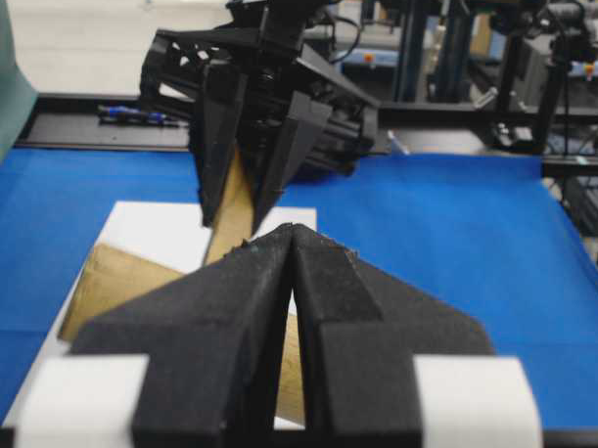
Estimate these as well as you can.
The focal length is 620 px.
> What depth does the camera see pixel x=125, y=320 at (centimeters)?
8.3
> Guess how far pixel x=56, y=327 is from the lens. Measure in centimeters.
51.1
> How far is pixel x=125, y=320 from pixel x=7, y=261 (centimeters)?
57.2
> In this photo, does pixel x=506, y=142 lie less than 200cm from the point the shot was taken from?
Yep
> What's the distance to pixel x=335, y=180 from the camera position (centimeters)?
76.0
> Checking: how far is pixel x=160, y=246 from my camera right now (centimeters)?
62.2
